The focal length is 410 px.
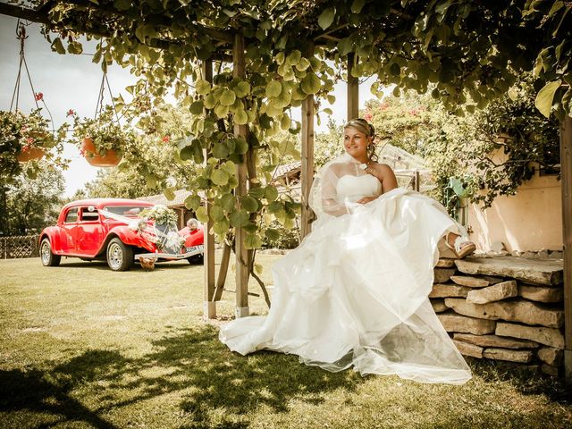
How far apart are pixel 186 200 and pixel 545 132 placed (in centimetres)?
696

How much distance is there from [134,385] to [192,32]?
231cm

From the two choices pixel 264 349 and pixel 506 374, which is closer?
pixel 506 374

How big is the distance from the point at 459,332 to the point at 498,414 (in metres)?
0.87

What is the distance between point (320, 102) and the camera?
157 inches

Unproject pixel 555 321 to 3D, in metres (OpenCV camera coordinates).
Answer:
(1.62, 0.64, 2.47)

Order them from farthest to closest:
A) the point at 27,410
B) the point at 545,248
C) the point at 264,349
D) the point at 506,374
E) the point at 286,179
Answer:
1. the point at 286,179
2. the point at 545,248
3. the point at 264,349
4. the point at 506,374
5. the point at 27,410

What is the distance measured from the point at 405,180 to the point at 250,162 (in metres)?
9.30

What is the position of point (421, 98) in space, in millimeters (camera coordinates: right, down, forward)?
(8511, -7275, 25844)

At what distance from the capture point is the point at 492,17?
2322 millimetres

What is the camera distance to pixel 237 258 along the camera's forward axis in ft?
11.0

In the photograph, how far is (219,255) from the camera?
1184 cm

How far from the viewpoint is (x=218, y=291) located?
4078 millimetres

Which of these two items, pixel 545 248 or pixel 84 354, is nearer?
pixel 84 354

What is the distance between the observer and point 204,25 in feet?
10.2

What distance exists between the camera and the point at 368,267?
273cm

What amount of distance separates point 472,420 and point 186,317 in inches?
119

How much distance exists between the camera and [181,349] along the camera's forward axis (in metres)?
3.19

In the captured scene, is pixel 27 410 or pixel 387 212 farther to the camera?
pixel 387 212

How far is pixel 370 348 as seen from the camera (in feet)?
8.95

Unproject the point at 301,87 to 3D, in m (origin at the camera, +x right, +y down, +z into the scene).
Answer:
(0.11, -0.90, 2.91)

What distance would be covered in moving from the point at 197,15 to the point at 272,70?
635 millimetres

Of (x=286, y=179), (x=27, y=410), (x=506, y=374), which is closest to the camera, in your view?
(x=27, y=410)
